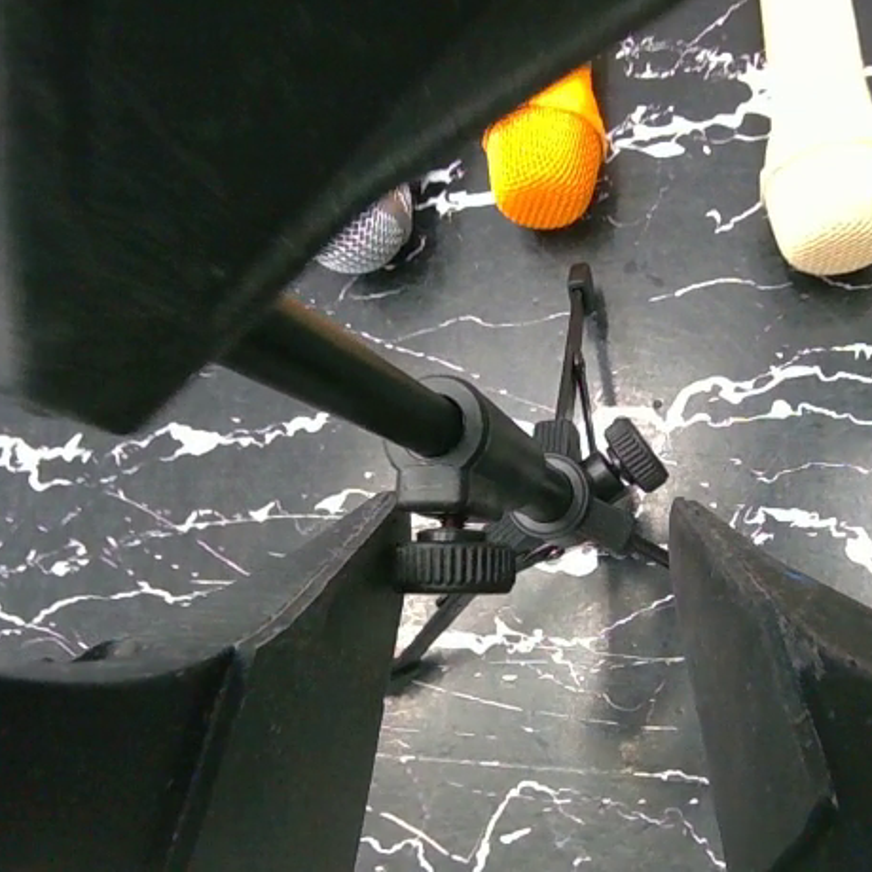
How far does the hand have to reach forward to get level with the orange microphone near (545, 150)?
0.178 metres
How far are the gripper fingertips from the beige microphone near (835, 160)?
0.176 metres
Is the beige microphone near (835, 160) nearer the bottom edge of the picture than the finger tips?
No
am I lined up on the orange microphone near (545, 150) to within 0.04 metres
Yes
